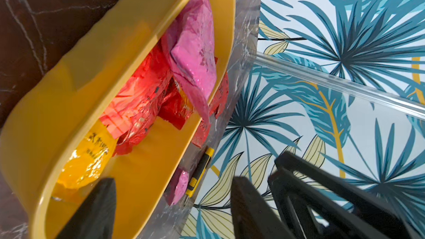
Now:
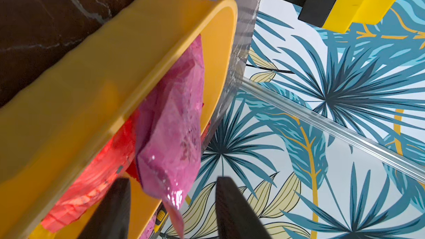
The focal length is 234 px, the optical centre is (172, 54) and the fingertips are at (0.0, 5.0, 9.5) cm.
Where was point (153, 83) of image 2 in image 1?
[173, 15]
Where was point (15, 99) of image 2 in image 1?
[78, 44]
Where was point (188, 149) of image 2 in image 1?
[205, 59]
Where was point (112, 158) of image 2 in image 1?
[150, 78]
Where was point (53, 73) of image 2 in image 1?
[100, 24]
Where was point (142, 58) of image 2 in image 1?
[164, 1]
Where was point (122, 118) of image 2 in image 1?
[155, 37]
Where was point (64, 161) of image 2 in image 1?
[117, 71]
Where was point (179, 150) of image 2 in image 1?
[198, 57]
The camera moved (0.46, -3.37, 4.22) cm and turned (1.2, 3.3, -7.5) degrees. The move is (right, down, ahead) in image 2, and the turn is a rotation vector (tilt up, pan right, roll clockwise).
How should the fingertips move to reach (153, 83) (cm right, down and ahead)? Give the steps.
Match in image 1: (173, 15)
Lens distortion: small
With the camera's turn undone = (173, 15) rotated by (-1.2, -3.3, 7.5) degrees = (164, 20)
Disparity in y = 20 - 83 = -63 px
Pixels from centre = 20 - 54 = -34 px
Depth = (focal length * move down - pixels from centre * move ahead) / disparity = (234 * (-3.37) - (-34) * 4.22) / (-63) = (-788.58 - (-143.48)) / (-63) = -645.1 / (-63) = 10.2 cm
Right of the camera = (x - centre x) * depth / focal length = (153 - 172) * 10.2 / 234 = -0.8 cm
Down from the camera = (y - centre y) * depth / focal length = (83 - 54) * 10.2 / 234 = 1.3 cm
Offset = (right, down, depth) - fingertips = (-0.8, 1.3, 10.2) - (0.0, 5.0, 9.5) = (-0.8, -3.7, 0.7) cm
Is that point where the fingertips would close? no
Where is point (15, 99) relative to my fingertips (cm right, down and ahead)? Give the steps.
Match in image 1: (78, 44)
Lens distortion: small
With the camera's turn undone = (78, 44) rotated by (-1.2, -3.3, 7.5) degrees = (64, 35)
Disparity in y = 35 - 99 = -64 px
Pixels from centre = 35 - 54 = -19 px
Depth = (focal length * move down - pixels from centre * move ahead) / disparity = (234 * (-3.37) - (-19) * 4.22) / (-64) = (-788.58 - (-80.18)) / (-64) = -708.4 / (-64) = 11.1 cm
Right of the camera = (x - centre x) * depth / focal length = (15 - 172) * 11.1 / 234 = -7.4 cm
Down from the camera = (y - centre y) * depth / focal length = (99 - 54) * 11.1 / 234 = 2.1 cm
Offset = (right, down, depth) - fingertips = (-7.4, 2.1, 11.1) - (0.0, 5.0, 9.5) = (-7.4, -2.9, 1.6) cm
Is that point where the fingertips would close? no
